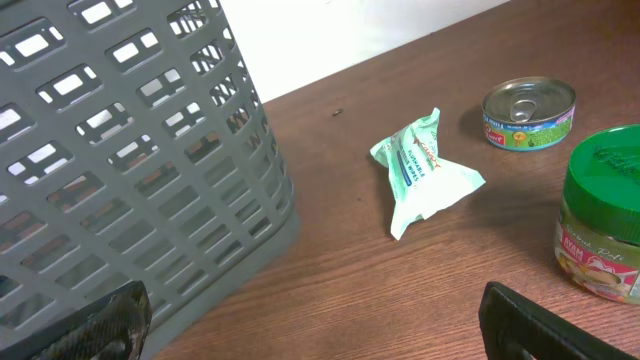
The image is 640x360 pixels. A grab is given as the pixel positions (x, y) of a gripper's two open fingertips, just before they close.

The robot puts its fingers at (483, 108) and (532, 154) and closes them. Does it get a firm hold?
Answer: Yes

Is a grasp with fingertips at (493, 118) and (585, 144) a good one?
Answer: No

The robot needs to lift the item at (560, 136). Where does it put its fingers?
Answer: [[474, 124], [582, 119]]

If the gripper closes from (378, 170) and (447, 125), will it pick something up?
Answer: Yes

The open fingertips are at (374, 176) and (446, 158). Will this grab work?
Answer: Yes

